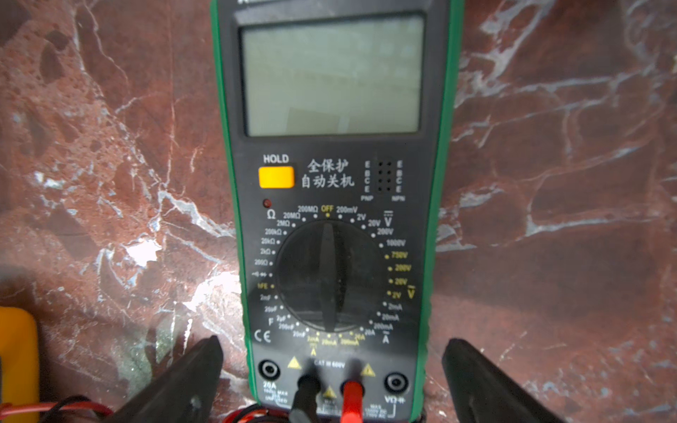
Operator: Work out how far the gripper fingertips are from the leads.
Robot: 2.1 cm
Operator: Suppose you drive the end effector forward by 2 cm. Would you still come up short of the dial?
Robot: no
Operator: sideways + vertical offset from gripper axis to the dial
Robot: 0.1 cm to the left / 2.7 cm up
